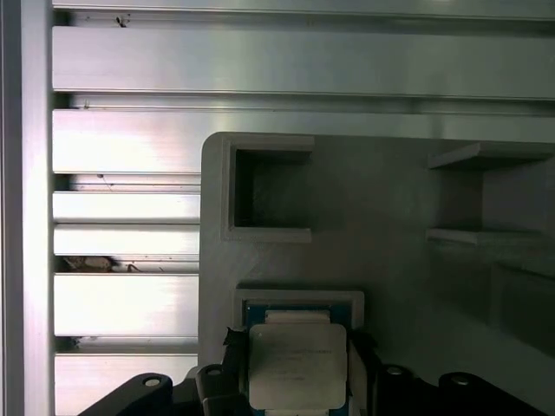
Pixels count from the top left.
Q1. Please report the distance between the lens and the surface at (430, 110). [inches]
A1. about 6.7 inches

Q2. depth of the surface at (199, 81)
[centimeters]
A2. about 16.6 centimeters

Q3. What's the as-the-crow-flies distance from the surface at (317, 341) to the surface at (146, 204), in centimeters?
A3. about 10.3 centimeters

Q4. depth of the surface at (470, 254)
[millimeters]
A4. about 165 millimeters

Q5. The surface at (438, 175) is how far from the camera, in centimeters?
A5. about 16.4 centimeters

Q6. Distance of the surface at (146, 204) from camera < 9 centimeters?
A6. no

